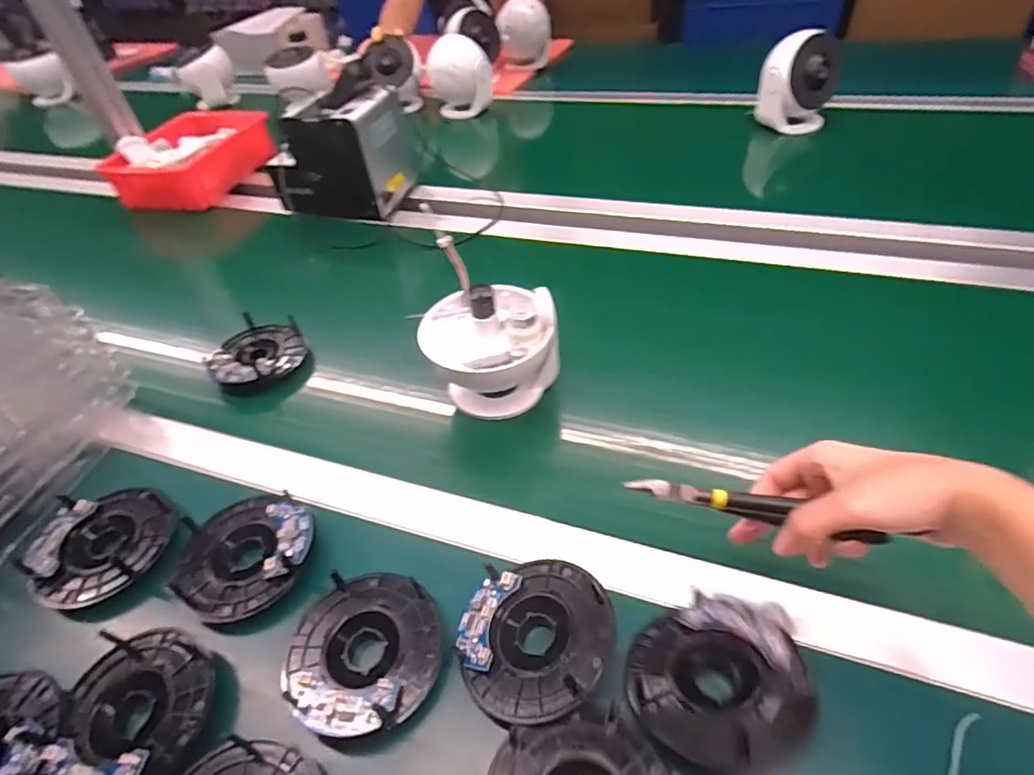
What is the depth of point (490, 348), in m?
0.478
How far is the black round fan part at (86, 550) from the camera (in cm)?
43.4
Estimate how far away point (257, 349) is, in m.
0.592
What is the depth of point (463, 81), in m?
1.050
